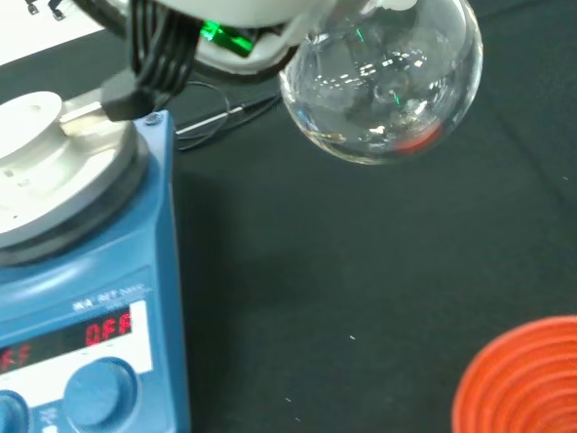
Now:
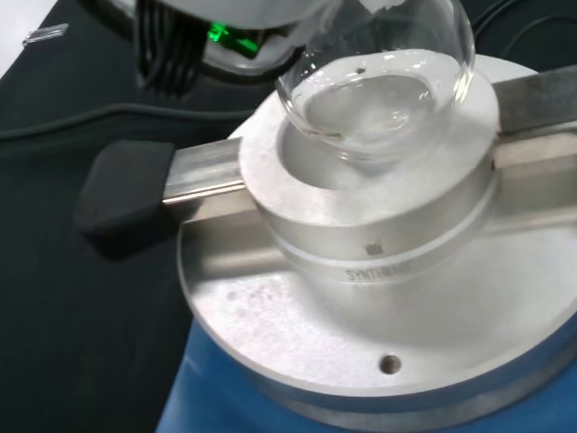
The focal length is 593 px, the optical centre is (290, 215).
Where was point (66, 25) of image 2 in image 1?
out of view
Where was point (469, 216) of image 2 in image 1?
[54, 155]
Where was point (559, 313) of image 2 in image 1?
[85, 182]
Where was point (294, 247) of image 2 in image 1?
out of view
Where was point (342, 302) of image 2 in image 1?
[2, 203]
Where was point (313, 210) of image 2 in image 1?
out of view
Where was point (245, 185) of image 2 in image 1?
out of view
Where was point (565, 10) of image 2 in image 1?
[213, 80]
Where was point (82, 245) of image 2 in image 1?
out of view
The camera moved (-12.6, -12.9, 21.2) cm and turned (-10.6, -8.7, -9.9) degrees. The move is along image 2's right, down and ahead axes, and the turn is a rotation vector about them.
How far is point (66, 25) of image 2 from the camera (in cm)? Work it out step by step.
In image 1: out of view, so can't triangulate
Estimated depth ≈ 57.4 cm
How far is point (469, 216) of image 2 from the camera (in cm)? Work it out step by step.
In image 1: (54, 155)
Lens distortion: small
Without the rotation = (54, 155) rotated by (10.6, 8.7, 9.9) degrees = (168, 14)
Shift in x = 168 - 469 = -301 px
Pixels from centre = 168 - 290 = -122 px
Depth = (focal length · move right - pixels from centre · move ahead) / shift = (593 · (-12.6) - (-122) · 21.2) / (-301) = (-7471.8 - (-2586.4)) / (-301) = -4885.4 / (-301) = 16.2 cm
